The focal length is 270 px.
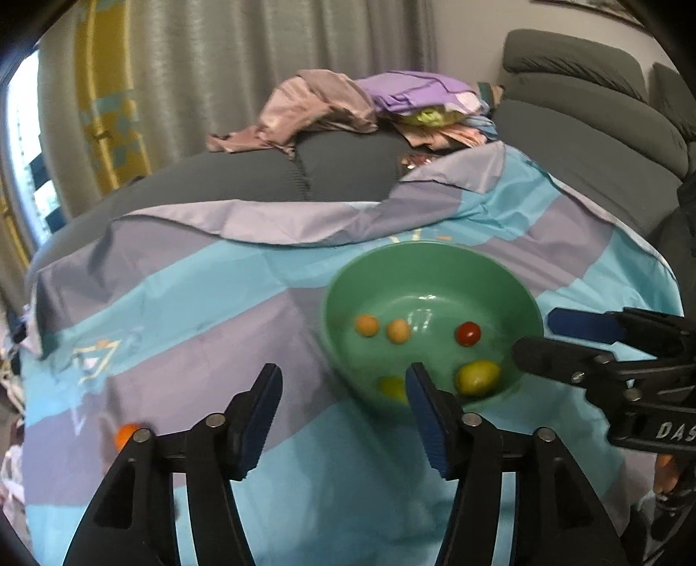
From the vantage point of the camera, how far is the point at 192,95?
23.51 inches

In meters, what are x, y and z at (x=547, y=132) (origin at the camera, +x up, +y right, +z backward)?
(0.445, 0.536, -0.462)

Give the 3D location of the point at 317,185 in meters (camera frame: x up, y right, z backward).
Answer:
(0.240, -0.062, -0.530)

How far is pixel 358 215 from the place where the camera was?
440 mm

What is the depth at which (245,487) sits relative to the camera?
0.596ft

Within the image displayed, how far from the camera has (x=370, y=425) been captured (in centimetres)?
20.2

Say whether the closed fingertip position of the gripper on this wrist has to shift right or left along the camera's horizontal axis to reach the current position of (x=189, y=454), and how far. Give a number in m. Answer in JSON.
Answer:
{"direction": "left", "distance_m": 0.043}

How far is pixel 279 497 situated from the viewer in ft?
0.571

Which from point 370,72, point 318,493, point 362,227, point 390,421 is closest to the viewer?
point 318,493

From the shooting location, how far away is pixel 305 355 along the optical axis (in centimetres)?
25.6

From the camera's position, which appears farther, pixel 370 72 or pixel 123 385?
pixel 370 72

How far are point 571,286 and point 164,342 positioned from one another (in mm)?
641

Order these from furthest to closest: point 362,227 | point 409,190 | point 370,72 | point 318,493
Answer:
point 370,72, point 409,190, point 362,227, point 318,493

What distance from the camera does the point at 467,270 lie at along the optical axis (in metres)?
0.287

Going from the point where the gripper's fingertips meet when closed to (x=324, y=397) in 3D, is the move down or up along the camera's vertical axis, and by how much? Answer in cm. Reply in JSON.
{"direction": "down", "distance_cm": 5.1}

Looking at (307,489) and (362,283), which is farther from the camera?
(362,283)

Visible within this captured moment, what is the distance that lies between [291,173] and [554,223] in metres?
0.575

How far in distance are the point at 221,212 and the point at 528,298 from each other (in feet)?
1.604

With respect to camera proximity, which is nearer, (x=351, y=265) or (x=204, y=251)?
(x=351, y=265)

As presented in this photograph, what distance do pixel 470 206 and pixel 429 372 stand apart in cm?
41.2

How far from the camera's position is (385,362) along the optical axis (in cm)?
26.9

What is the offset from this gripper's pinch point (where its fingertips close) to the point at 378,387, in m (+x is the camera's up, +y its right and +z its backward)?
(-0.045, 0.028, -0.101)

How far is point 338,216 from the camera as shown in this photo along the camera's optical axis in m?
0.468

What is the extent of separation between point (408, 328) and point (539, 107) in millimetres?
807

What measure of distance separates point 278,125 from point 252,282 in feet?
1.123

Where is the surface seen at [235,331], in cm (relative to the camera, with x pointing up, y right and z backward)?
(-3.8, -13.0, -29.5)

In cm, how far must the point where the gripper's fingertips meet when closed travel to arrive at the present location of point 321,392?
10.9
